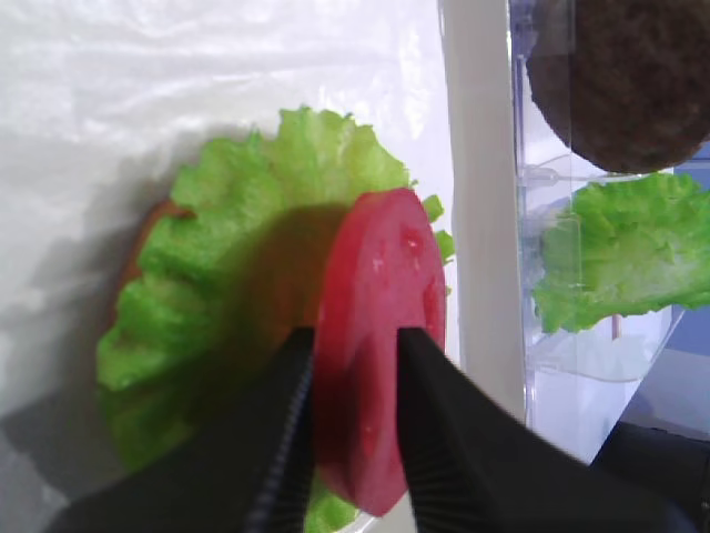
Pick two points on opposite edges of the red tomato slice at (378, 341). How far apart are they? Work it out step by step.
Actual span ~ 7.2 cm
Edge pixels: (355, 503), (401, 189)
Span in the image = sqrt((401 - 355)**2 + (503 - 189)**2) = 317 px
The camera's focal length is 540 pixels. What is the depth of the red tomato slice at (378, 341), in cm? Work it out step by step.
Depth = focal length * actual span / span in the image = 540 * 7.2 / 317 = 12.3 cm
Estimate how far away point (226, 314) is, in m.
0.12
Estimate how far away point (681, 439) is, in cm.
45.0
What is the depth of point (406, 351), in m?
0.11
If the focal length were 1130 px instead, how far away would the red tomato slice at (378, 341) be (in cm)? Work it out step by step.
Depth = focal length * actual span / span in the image = 1130 * 7.2 / 317 = 25.7 cm
